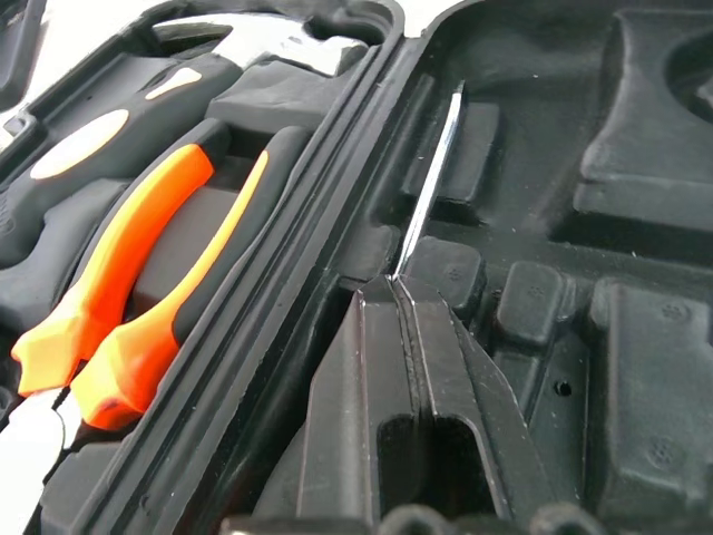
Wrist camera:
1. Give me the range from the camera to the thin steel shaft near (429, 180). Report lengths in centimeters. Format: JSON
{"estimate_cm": 13.0}
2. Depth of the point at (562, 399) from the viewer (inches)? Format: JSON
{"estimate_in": 3.7}
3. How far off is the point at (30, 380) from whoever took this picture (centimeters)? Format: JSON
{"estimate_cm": 10.7}
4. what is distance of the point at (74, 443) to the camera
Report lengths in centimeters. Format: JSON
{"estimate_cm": 9.8}
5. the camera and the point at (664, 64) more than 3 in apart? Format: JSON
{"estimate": true}
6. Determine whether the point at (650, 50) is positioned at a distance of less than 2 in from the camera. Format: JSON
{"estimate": false}
